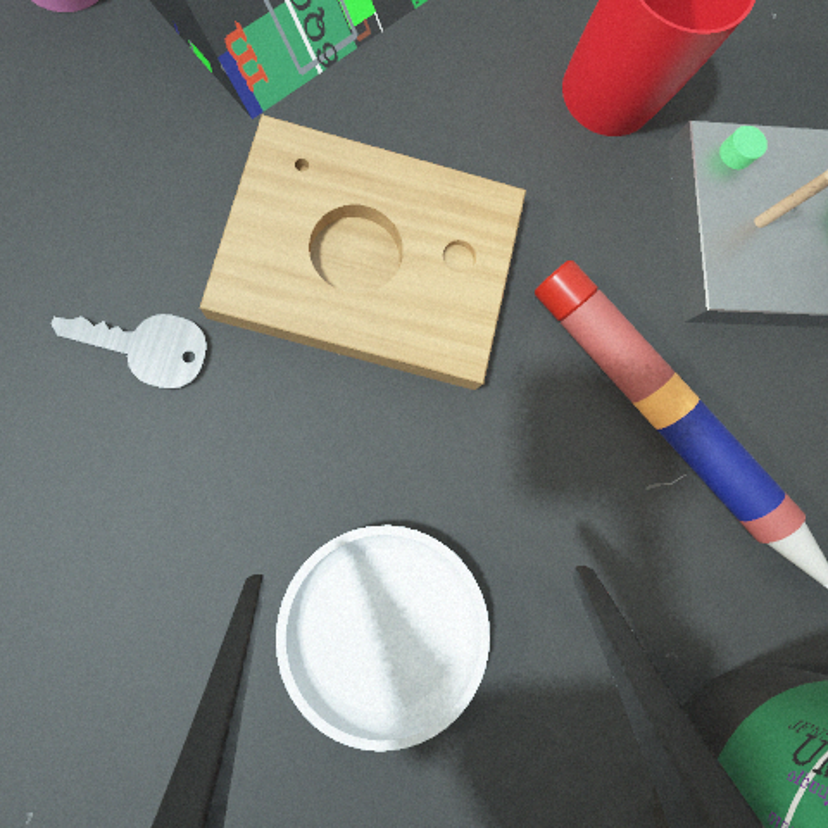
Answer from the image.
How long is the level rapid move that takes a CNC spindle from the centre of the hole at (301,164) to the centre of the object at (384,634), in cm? 14.8 cm
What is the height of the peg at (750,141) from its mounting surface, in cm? 0.7 cm
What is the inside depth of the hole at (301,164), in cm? 0.4 cm
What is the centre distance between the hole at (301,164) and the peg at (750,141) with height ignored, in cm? 15.0 cm
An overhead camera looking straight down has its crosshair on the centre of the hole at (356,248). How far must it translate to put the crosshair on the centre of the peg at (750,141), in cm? 13.8 cm
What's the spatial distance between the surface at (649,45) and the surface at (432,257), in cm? 8.7 cm
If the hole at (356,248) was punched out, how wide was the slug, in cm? 3.0 cm
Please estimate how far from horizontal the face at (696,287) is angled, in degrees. 89°
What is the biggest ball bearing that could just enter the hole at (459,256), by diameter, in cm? 1.1 cm
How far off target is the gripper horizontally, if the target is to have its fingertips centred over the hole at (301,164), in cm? 12.7 cm
